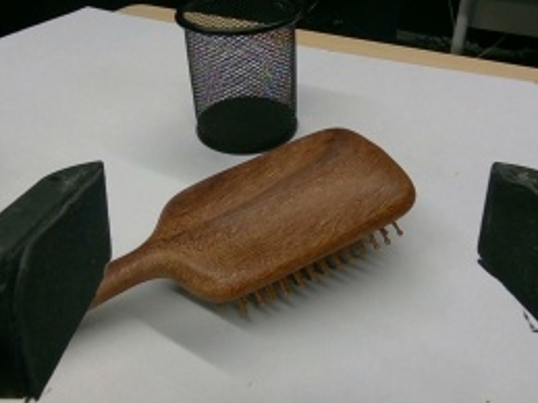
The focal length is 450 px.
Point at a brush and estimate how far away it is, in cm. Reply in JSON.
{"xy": [273, 223], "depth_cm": 21.5}
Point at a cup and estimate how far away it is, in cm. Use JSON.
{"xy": [227, 82], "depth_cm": 30.8}
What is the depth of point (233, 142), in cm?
33.8
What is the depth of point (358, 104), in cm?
39.5
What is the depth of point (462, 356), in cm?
20.2
